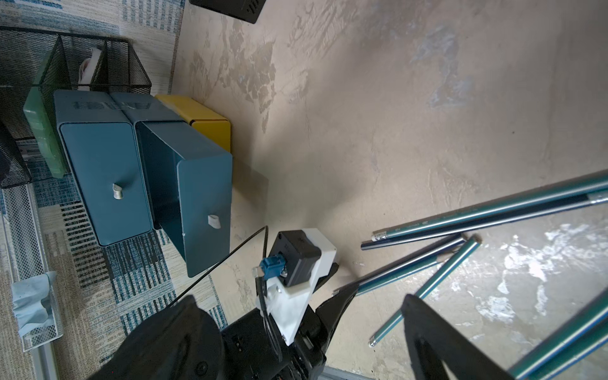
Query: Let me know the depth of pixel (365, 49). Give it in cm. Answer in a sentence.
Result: The estimated depth of pixel (365, 49) from the camera is 20.5 cm.
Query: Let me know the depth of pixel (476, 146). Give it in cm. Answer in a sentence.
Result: The depth of pixel (476, 146) is 16.2 cm.
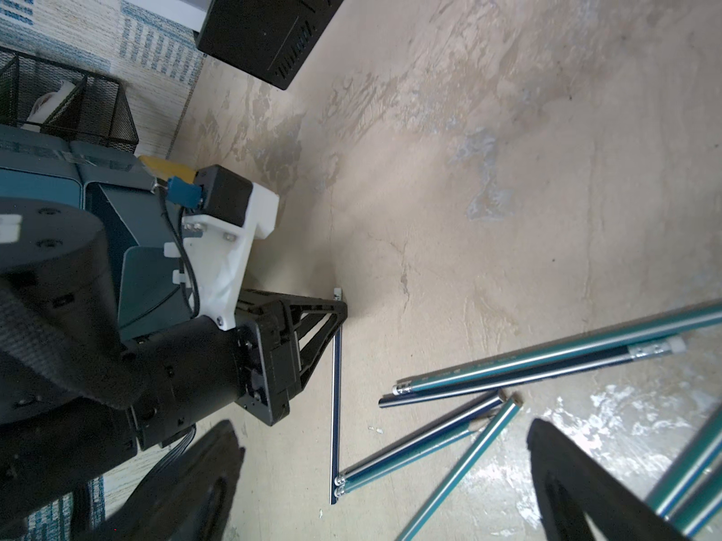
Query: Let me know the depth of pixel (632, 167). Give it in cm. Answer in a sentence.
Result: The estimated depth of pixel (632, 167) from the camera is 13.6 cm.
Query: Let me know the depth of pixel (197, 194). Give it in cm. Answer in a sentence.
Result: The depth of pixel (197, 194) is 18.5 cm.
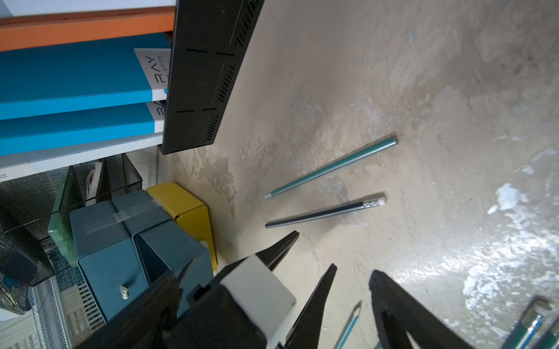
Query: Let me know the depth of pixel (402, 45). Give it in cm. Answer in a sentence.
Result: The estimated depth of pixel (402, 45) from the camera is 14.4 cm.
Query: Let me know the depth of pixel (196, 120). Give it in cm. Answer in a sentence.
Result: The depth of pixel (196, 120) is 29.8 cm.
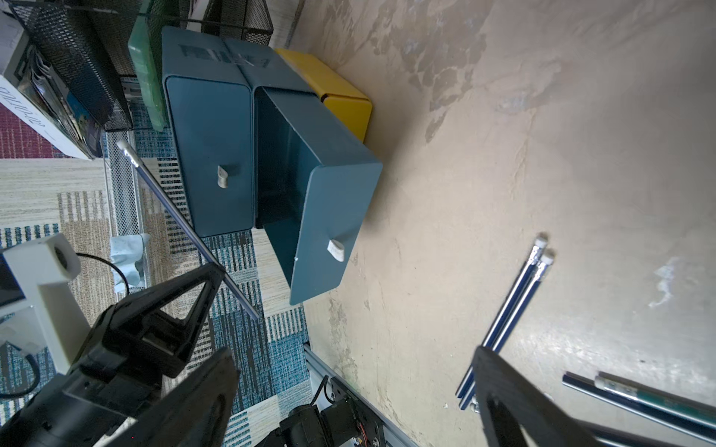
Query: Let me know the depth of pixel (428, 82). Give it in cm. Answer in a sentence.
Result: The estimated depth of pixel (428, 82) from the camera is 25.6 cm.
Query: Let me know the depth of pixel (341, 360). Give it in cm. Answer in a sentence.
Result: The depth of pixel (341, 360) is 55.0 cm.
